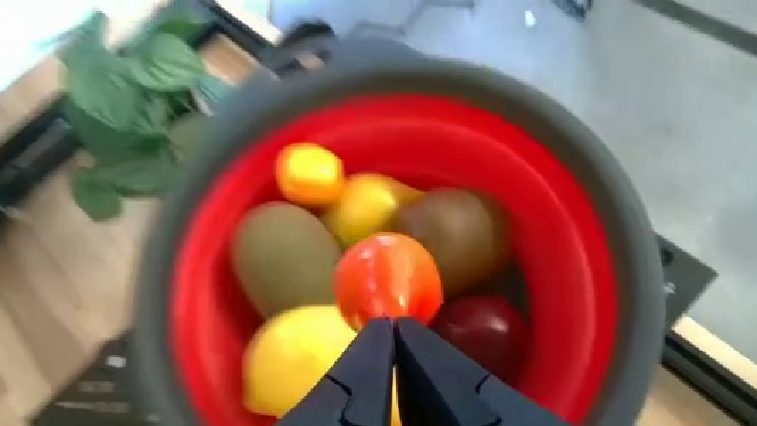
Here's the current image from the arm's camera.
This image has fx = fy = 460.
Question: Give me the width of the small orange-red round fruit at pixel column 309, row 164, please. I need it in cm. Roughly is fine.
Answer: about 3 centimeters

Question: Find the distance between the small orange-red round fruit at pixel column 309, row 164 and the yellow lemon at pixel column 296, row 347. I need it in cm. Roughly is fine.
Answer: about 9 centimeters

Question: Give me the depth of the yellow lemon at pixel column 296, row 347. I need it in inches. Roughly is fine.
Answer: about 7 inches

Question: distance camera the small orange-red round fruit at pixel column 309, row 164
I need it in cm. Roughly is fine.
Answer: about 21 centimeters

